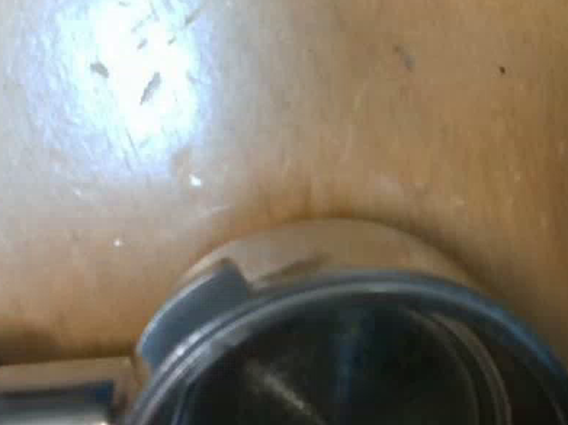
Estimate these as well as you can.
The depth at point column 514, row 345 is 108 millimeters.
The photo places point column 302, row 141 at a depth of 129 millimeters.
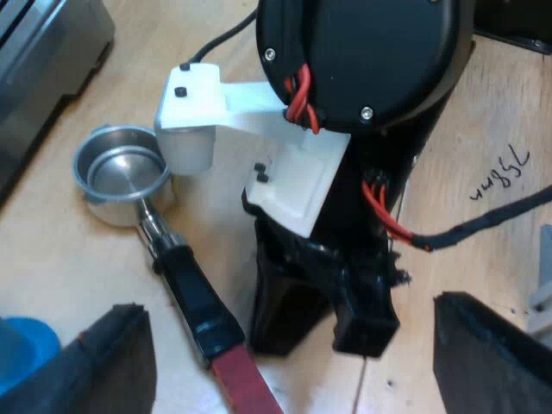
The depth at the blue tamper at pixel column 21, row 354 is 264 millimeters.
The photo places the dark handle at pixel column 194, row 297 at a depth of 292 millimeters.
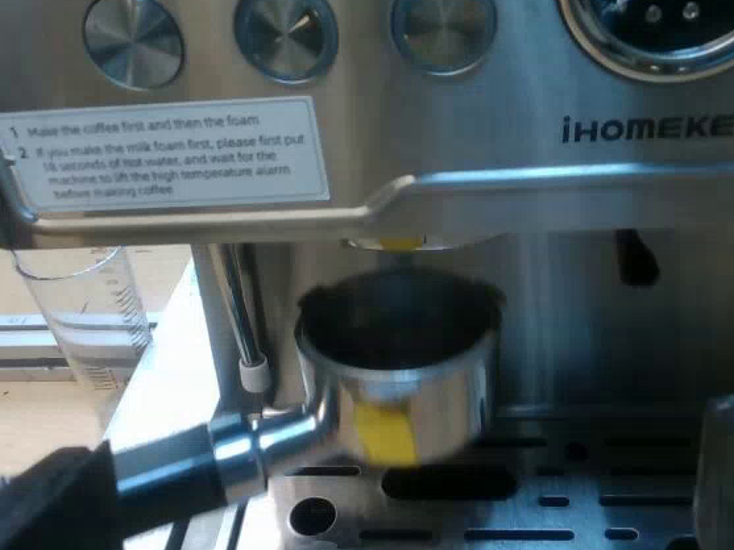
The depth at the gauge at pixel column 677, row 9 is 156 millimeters.
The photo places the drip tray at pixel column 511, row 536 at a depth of 309 millimeters.
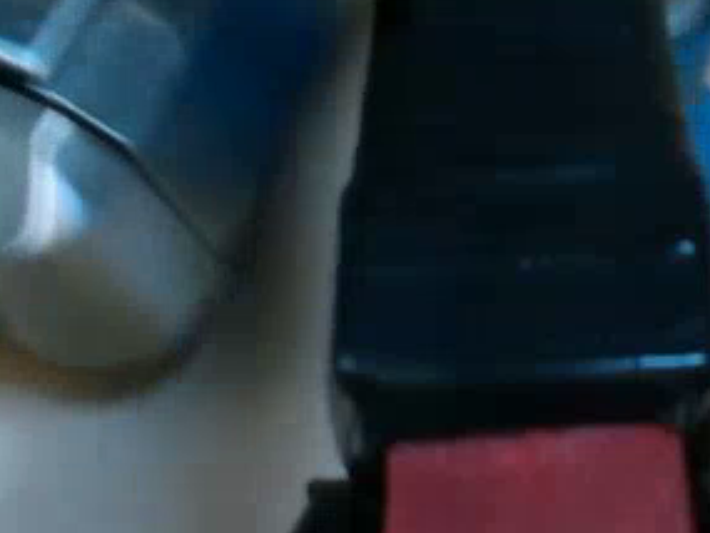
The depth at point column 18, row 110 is 206 millimeters.
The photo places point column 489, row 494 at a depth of 95 millimeters.
